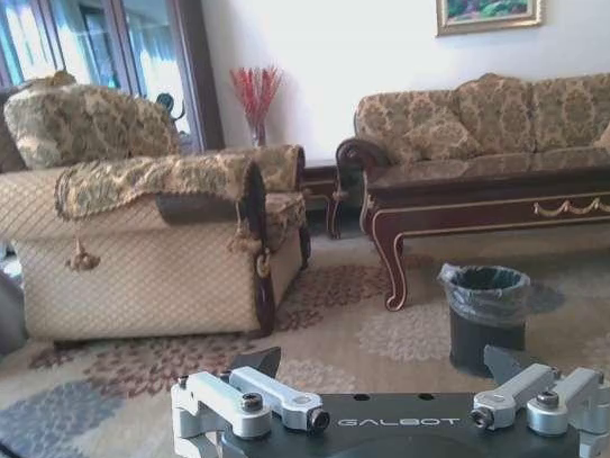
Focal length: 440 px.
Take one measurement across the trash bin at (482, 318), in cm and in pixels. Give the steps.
Real size ≈ 33.1 cm
Edges: (480, 375), (484, 267)
Size in the image = √((484 − 480)² + (375 − 267)²) = 108 px
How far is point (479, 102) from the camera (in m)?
3.23
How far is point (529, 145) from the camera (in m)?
3.16
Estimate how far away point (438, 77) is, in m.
3.48
